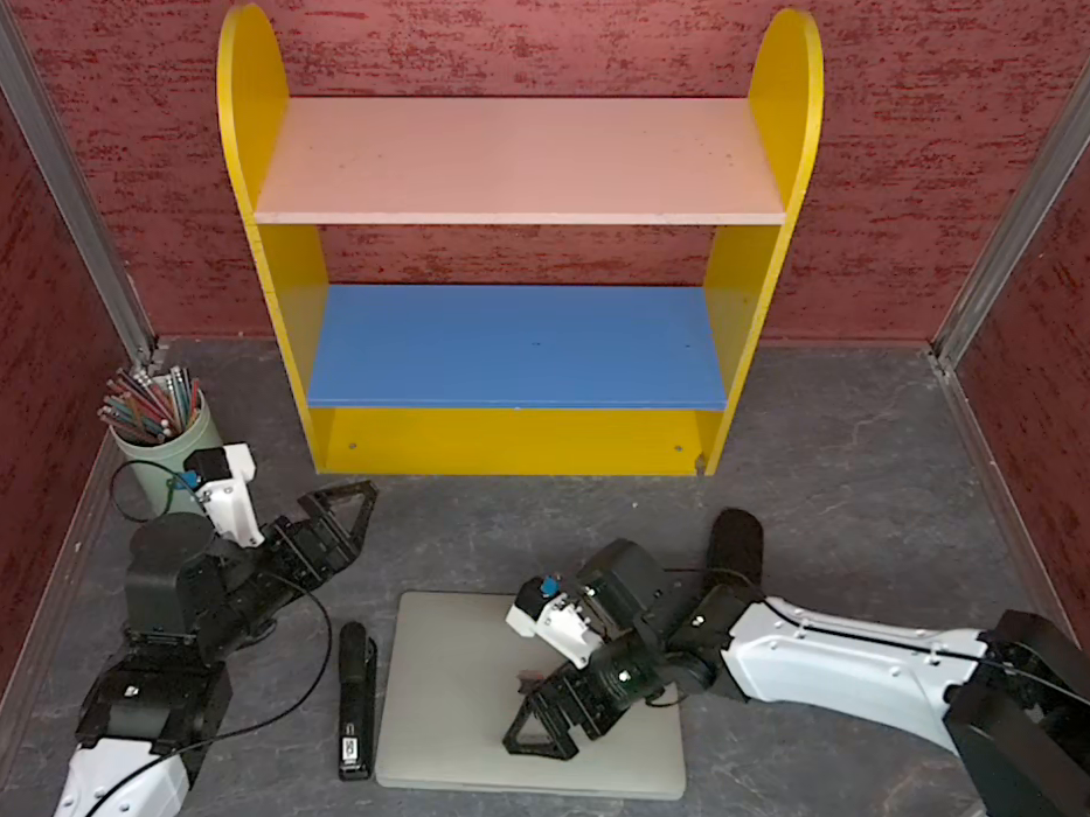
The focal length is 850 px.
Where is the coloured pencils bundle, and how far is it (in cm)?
(153, 406), 98.5 cm
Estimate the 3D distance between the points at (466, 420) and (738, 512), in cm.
36.8
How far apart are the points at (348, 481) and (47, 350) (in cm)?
39.7
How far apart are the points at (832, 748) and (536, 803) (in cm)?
31.0
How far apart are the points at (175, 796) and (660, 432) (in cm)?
75.0
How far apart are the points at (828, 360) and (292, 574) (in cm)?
86.5
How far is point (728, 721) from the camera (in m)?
0.887
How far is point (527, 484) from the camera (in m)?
1.075
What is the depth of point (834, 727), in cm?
88.4
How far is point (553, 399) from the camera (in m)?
0.980
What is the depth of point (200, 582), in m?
0.586
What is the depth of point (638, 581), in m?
0.704
